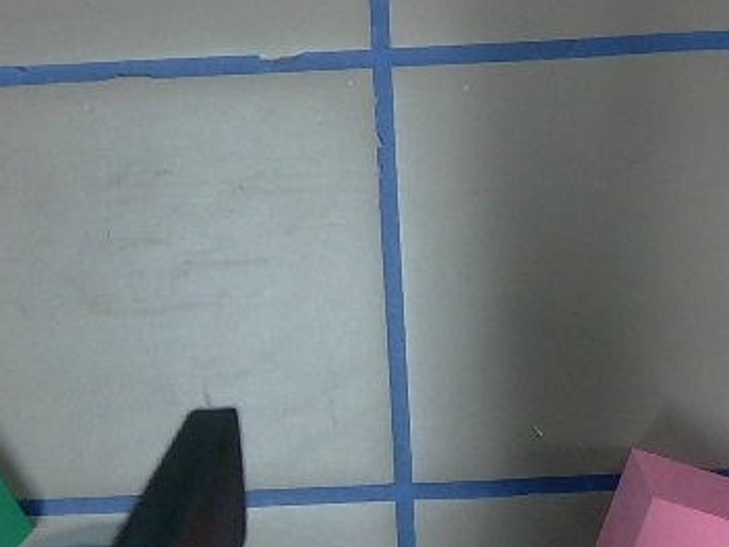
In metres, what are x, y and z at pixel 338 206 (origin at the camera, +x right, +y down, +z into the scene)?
(-0.013, -0.036, 0.514)

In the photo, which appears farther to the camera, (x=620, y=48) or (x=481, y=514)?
(x=481, y=514)

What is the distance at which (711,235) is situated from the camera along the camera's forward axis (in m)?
0.497

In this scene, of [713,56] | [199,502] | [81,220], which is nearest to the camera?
[199,502]

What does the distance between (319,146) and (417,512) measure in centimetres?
20.8

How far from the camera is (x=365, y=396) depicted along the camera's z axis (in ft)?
1.754

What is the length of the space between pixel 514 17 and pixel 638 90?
7.5 cm

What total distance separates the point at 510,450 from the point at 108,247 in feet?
0.792

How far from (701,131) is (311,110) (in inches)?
7.99

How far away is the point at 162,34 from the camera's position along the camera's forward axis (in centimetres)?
50.4

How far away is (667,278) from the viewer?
504 millimetres

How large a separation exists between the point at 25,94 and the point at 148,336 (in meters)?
0.142

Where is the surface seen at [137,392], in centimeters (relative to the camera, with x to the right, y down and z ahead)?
(-12.2, 6.3, 54.7)

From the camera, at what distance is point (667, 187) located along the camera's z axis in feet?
1.620

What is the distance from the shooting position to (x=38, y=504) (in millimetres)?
567

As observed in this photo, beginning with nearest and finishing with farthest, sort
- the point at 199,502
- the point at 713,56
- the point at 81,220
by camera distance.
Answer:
the point at 199,502
the point at 713,56
the point at 81,220

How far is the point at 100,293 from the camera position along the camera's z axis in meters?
0.537

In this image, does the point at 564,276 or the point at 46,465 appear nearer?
the point at 564,276

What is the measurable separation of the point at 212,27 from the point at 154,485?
0.408 m

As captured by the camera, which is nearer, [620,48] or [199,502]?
[199,502]

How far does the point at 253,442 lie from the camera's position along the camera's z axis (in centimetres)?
54.6

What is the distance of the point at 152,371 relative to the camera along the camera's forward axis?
1.784 ft

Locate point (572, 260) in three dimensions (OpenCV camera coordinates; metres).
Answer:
(0.110, -0.007, 0.507)
